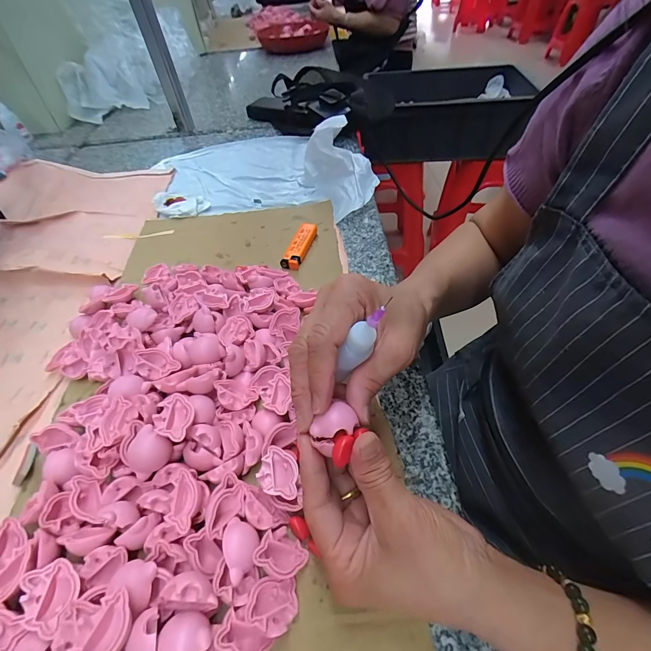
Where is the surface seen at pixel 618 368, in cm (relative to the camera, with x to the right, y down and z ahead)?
(16.1, 2.3, 19.1)

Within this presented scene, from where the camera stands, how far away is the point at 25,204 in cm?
56.0

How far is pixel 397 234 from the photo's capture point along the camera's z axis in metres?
1.891

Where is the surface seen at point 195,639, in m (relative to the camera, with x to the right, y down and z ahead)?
(-0.068, 0.164, 0.182)

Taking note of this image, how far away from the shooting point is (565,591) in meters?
0.192

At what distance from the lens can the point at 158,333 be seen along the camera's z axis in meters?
0.337

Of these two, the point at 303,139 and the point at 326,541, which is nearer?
the point at 326,541

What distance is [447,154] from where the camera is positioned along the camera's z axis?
115.6 centimetres

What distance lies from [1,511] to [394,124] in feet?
3.772

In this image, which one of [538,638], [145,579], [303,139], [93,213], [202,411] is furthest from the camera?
[303,139]

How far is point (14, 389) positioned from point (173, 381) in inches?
7.31

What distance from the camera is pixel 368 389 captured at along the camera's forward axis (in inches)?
8.61

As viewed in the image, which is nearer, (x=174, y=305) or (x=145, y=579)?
(x=145, y=579)

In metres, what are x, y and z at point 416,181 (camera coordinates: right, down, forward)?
(0.345, -0.545, 1.317)

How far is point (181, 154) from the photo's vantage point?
0.697 meters

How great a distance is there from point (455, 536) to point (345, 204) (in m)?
0.430

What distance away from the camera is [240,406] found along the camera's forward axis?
0.286m

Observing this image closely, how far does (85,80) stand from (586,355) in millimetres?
1143

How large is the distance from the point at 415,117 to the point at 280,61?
498mm

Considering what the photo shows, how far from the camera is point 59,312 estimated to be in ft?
1.341

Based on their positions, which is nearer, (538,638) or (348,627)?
(538,638)

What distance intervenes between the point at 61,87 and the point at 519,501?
1.182 meters

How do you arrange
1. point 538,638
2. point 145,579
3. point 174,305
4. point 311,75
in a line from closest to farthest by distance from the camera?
point 538,638, point 145,579, point 174,305, point 311,75
